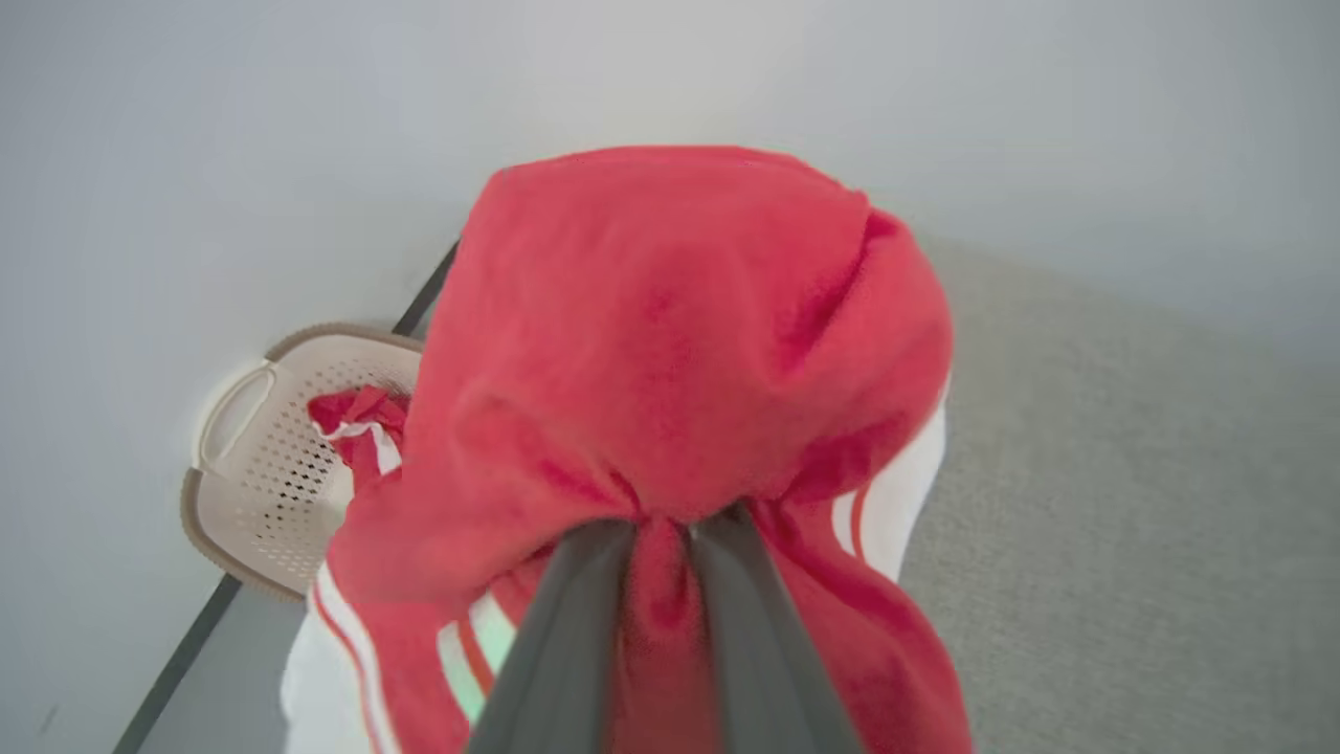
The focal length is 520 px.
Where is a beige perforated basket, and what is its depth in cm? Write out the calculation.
Pixel: (263, 462)
Endpoints: (221, 568), (348, 323)
Apparent size = √((348 - 221)² + (568 - 323)²) = 276 px
Physical size ≈ 25.2 cm
Depth = focal length × physical size / apparent size = 520 × 25.2 / 276 = 47.5 cm
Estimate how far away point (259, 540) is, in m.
0.47
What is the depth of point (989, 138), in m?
0.32
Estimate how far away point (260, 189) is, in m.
0.42
